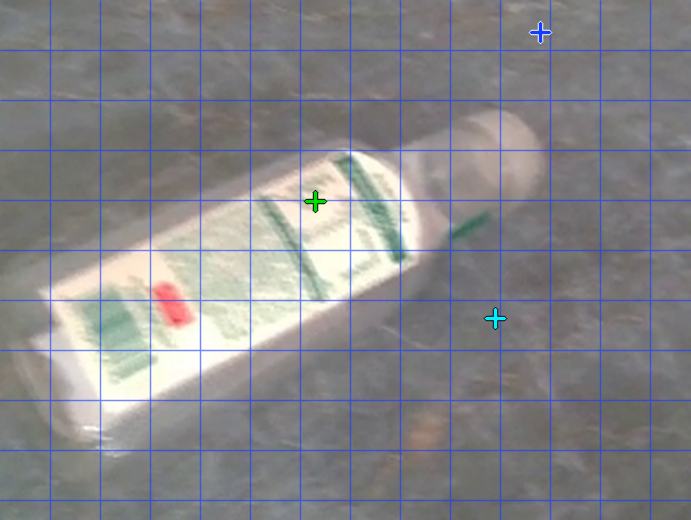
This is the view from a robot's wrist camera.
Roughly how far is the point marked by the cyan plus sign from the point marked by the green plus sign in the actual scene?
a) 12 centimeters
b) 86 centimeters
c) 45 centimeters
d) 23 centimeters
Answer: a
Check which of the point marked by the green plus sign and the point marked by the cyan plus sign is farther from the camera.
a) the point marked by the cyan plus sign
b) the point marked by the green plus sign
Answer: a
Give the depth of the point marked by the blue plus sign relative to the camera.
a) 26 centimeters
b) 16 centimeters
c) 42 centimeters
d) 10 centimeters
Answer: c
